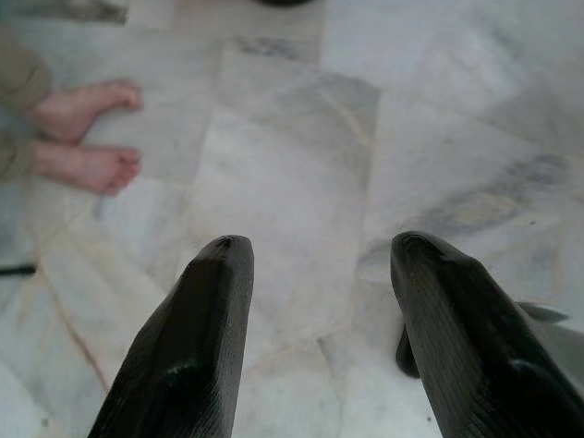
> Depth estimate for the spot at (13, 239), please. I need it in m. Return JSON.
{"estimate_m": 0.822}
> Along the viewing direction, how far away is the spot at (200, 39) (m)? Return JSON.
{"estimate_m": 0.835}
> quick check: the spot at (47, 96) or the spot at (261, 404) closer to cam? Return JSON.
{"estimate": "spot at (261, 404)"}
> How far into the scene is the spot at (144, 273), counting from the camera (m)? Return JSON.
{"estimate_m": 0.735}
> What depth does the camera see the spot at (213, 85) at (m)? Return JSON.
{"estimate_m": 0.800}
